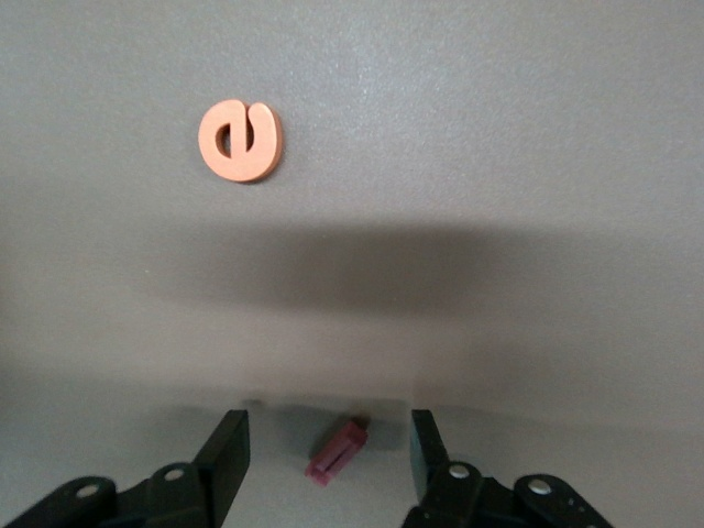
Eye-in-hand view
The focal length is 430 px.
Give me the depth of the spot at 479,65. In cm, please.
Approximately 13.1 centimetres.
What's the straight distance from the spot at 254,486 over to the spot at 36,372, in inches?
Approximately 3.8 inches.
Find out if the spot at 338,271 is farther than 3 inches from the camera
Yes.
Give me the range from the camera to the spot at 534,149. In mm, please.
Approximately 135 millimetres.
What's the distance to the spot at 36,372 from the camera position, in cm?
Approximately 16.4 centimetres.
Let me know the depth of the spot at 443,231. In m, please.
Approximately 0.143 metres.
